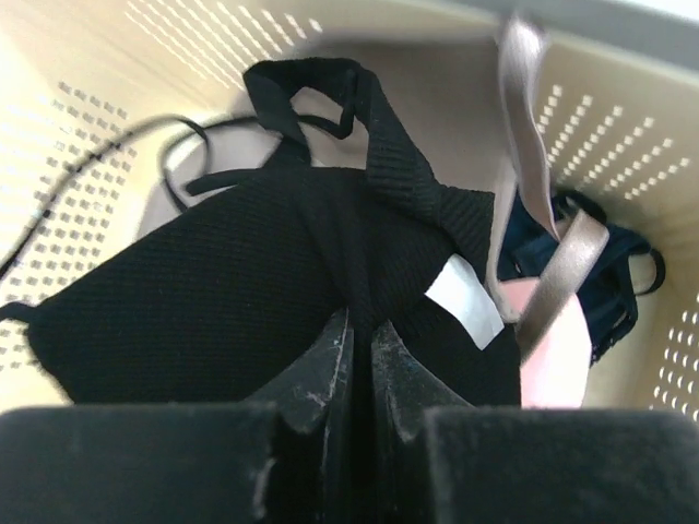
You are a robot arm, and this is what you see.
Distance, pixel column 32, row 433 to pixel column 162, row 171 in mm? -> roughly 325 millimeters
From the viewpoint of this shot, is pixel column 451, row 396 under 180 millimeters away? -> yes
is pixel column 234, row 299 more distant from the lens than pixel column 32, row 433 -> yes
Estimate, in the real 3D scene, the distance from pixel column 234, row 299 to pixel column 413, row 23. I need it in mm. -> roughly 102 millimeters
